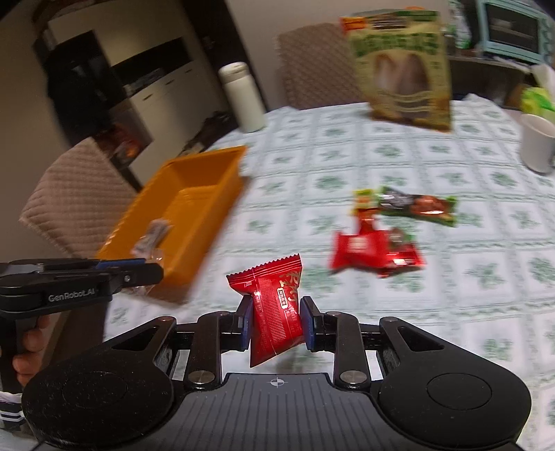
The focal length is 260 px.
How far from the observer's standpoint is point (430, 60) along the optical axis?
30.9 cm

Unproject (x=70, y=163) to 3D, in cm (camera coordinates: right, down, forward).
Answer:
(-76.9, -28.3, 70.7)

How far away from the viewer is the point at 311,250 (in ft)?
1.067

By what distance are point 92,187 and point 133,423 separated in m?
1.046

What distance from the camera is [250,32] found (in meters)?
1.057

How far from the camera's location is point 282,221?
375 millimetres

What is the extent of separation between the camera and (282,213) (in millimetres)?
385

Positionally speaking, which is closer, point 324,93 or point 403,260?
point 403,260

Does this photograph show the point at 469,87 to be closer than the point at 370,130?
No

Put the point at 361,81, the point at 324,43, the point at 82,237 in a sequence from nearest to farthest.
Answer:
the point at 361,81, the point at 82,237, the point at 324,43

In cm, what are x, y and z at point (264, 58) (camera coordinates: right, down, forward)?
(-7.2, -100.2, 117.8)

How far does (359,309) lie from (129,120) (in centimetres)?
239.2

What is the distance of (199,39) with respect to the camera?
2.348 m

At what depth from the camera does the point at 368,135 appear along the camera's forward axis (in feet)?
1.516

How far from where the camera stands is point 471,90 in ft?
2.996

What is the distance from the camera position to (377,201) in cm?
33.1

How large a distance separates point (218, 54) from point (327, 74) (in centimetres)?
229.0

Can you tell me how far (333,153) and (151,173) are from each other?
6.868ft

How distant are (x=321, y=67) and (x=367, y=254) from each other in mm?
1067

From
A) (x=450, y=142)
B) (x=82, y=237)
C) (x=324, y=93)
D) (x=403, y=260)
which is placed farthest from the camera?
(x=324, y=93)

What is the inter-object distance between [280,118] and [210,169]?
0.277 m

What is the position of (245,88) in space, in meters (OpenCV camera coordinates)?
(-0.075, -0.360, 0.542)

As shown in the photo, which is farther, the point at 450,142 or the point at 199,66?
the point at 199,66
